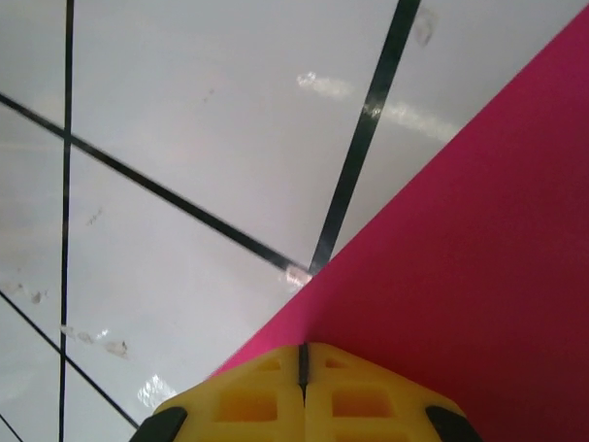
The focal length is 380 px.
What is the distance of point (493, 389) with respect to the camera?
7.3cm

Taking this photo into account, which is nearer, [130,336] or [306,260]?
[306,260]

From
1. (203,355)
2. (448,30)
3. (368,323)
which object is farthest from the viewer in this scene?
(203,355)

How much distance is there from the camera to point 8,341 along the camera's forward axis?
201mm

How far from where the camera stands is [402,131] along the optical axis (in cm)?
7.1

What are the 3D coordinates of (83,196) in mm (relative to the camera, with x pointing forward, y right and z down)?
(132, -73, -8)

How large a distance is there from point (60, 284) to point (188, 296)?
0.249ft

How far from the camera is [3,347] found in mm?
206

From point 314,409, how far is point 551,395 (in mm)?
43

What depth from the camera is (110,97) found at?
0.11 m

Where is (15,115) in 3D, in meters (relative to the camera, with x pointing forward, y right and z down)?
(0.144, -0.105, -0.040)

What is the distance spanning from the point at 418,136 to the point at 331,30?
0.088 ft

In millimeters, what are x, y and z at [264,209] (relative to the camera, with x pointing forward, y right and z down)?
(92, -7, -3)

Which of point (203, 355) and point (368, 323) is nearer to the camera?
point (368, 323)

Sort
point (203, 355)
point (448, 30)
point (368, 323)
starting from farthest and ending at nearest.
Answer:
point (203, 355)
point (368, 323)
point (448, 30)

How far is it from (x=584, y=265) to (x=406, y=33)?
0.160 feet

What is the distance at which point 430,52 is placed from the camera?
6.6 cm

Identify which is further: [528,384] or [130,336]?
[130,336]

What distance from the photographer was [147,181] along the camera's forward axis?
112mm

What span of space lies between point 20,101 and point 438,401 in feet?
0.54

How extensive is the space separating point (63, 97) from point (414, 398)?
0.13m

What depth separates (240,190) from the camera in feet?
0.31

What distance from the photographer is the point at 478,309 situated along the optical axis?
71 mm
